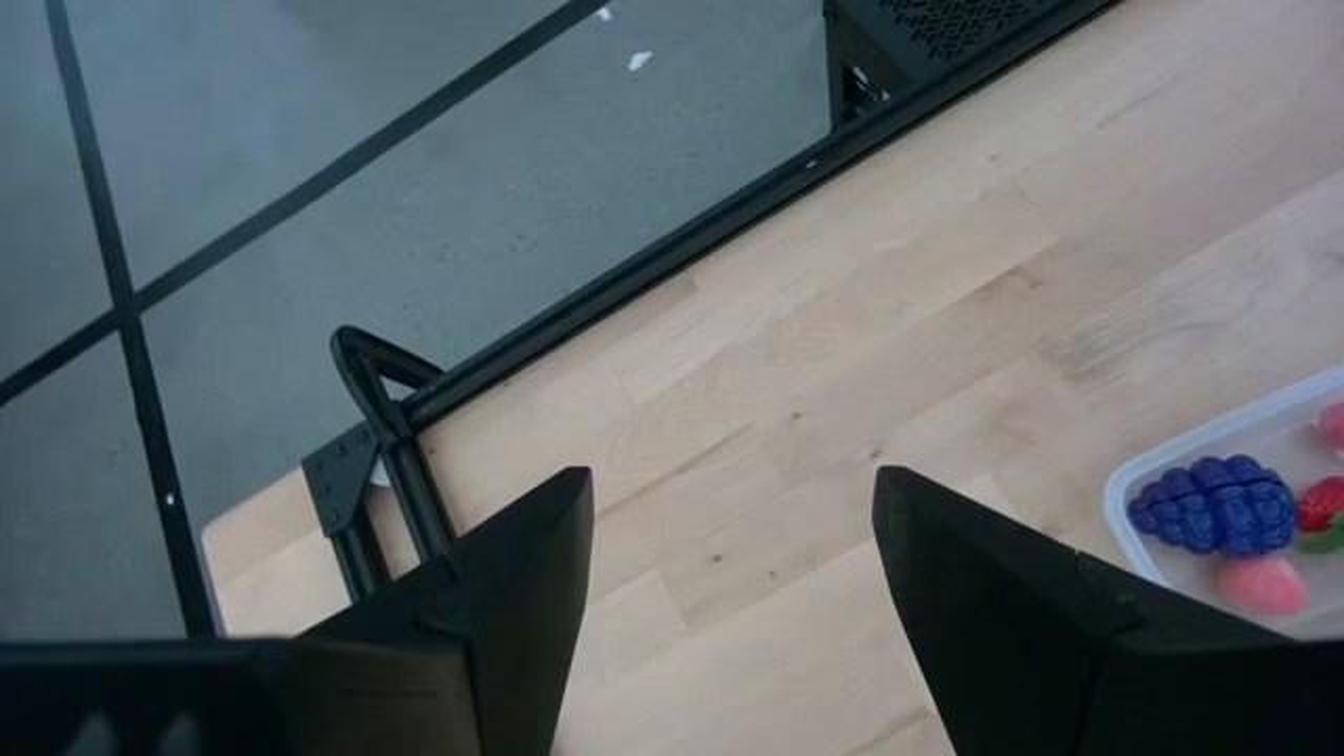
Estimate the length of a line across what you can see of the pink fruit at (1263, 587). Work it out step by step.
Physical size ≈ 2.6 cm
Edges: (1263, 557), (1263, 612)
Size in the image = 612 - 557 = 55 px
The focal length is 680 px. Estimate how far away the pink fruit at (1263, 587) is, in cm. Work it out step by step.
Distance = focal length × physical size / size in the image = 680 × 2.6 / 55 = 32.1 cm
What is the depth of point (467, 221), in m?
1.544
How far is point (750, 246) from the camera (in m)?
0.450
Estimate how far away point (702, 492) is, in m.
0.420
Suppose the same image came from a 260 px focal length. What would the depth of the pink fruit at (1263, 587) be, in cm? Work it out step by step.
Distance = focal length × physical size / size in the image = 260 × 2.6 / 55 = 12.3 cm
